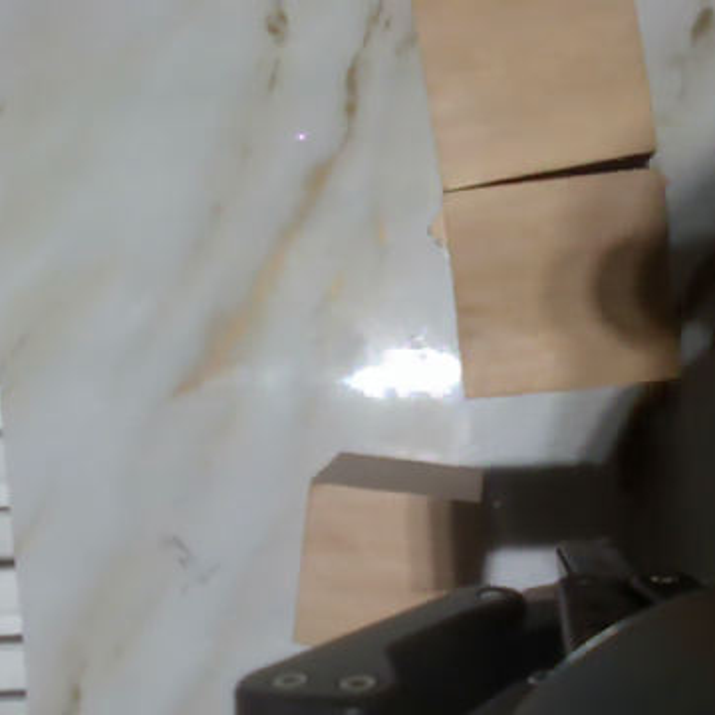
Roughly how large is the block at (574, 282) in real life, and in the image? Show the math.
Actual span: about 4.8 cm
Edge pixels: (456, 294), (666, 274)
Span in the image = sqrt((666 - 456)^2 + (294 - 274)^2) = 211 px
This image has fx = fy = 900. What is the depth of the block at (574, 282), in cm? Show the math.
Distance from the camera = focal length * actual span / span in the image = 900 * 4.8 / 211 = 20.5 cm
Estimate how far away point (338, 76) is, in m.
0.305
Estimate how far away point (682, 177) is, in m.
0.298
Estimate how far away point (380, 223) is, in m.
0.305
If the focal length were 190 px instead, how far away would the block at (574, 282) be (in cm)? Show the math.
Distance from the camera = focal length * actual span / span in the image = 190 * 4.8 / 211 = 4.3 cm
